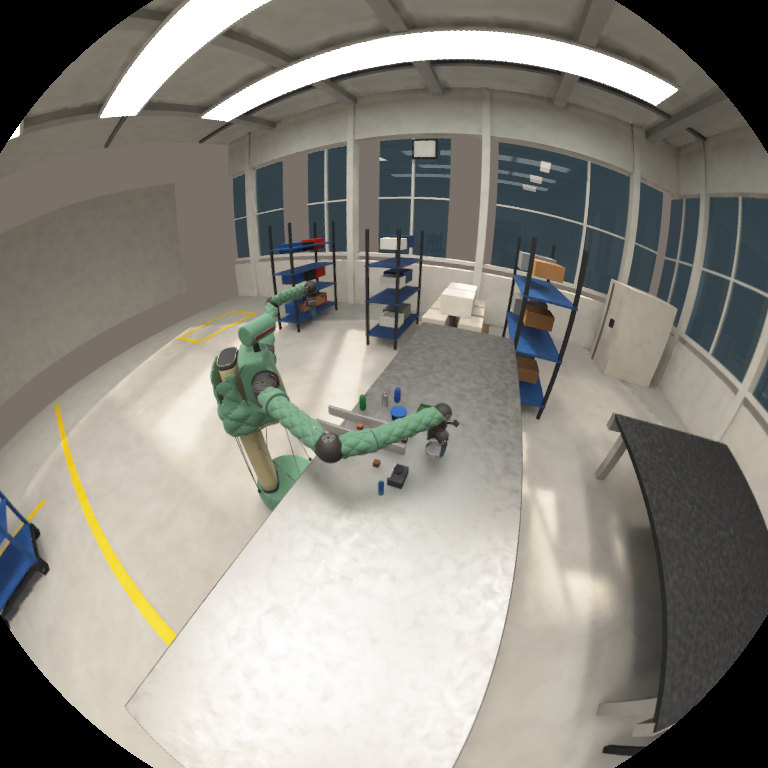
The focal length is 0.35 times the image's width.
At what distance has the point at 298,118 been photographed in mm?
4275

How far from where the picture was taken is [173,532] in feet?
5.056

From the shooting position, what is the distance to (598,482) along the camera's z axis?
2023mm

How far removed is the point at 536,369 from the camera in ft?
10.072

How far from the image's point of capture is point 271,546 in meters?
0.842

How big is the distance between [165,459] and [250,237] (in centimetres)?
705.4

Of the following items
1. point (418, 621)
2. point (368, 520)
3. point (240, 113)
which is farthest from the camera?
point (240, 113)

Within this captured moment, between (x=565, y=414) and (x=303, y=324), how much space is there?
4986 millimetres

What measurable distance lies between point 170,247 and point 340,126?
31.110 feet

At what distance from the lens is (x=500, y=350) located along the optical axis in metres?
2.309

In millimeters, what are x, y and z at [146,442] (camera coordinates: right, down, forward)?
(-2896, 713, 2338)

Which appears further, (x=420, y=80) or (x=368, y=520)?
(x=420, y=80)

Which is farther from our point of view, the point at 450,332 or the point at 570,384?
the point at 570,384

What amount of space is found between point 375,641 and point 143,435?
355.4 centimetres

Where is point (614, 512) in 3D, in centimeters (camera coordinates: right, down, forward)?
(219.4, 122.3, 169.5)

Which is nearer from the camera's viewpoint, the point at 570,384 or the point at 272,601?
the point at 272,601

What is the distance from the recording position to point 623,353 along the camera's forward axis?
11.523ft

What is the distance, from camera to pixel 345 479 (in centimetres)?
114.8

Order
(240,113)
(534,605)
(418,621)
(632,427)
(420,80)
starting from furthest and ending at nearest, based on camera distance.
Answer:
(240,113) → (420,80) → (632,427) → (534,605) → (418,621)

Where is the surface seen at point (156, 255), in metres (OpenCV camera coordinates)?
(-9.865, -5.572, 7.803)

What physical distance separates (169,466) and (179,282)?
38.491 feet

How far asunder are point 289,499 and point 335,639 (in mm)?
615

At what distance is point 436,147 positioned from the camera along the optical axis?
3.980 meters
